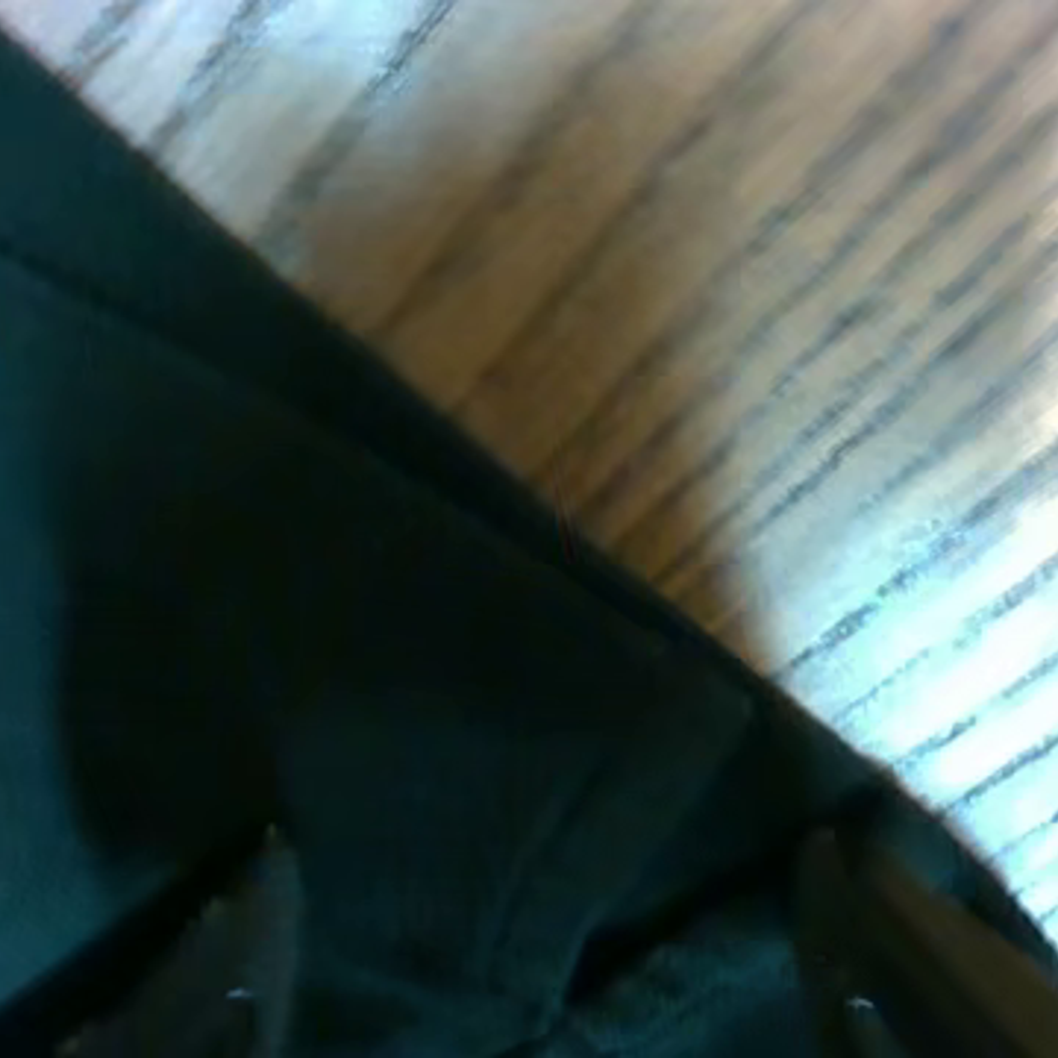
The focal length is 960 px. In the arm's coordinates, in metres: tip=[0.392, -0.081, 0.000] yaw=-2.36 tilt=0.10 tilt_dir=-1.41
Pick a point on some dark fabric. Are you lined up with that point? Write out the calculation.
Dark fabric: pixel (92, 598)
Spot straight below the gripper: (541, 864)
Offset right in the image ≈ -0.040 m
Offset up in the image ≈ 0.030 m
Image right, in the arm's axes = (cos(yaw), sin(yaw)) = (cos(-2.36), sin(-2.36)) = (-0.710, -0.704)
Image up, in the arm's axes = (-sin(yaw), cos(yaw)) = (0.704, -0.710)
Move = offset right × image right + offset up × image up = -0.040 × (-0.710, -0.704) + 0.030 × (0.704, -0.710) = (0.050, 0.007) m
Target = tip + move = (0.392, -0.081) + (0.050, 0.007) = (0.442, -0.074) m
Length of the move = √(0.050² + 0.007²) = 0.050 m
Lined up (within 0.02 m)? 0.050 ≥ 0.02, so no
